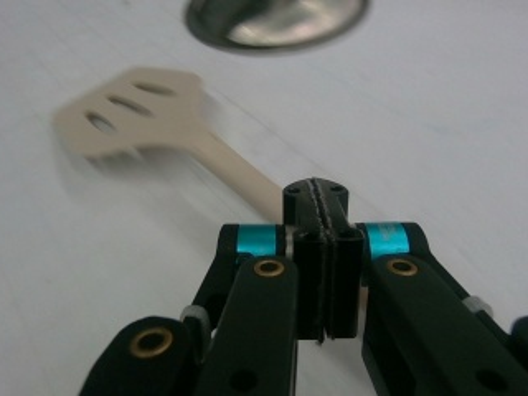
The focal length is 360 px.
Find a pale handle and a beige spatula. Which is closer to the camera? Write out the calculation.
Pale handle: pixel (259, 192), depth ≈ 16.8 cm
Beige spatula: pixel (136, 114), depth ≈ 21.1 cm
Depths: 16.8 < 21.1
Closer: pale handle
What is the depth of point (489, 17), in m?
0.243
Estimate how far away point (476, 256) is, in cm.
14.0
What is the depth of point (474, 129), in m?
0.181
